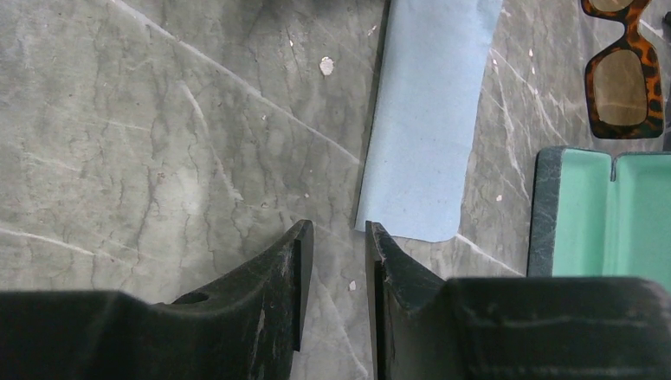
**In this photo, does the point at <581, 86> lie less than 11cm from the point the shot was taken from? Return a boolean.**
False

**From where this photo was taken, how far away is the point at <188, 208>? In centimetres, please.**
13.7cm.

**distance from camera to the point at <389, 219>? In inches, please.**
7.0in.

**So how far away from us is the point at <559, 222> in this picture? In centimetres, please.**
25.0cm.

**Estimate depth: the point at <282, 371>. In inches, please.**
3.7in.

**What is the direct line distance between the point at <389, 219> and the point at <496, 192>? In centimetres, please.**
8.1cm.

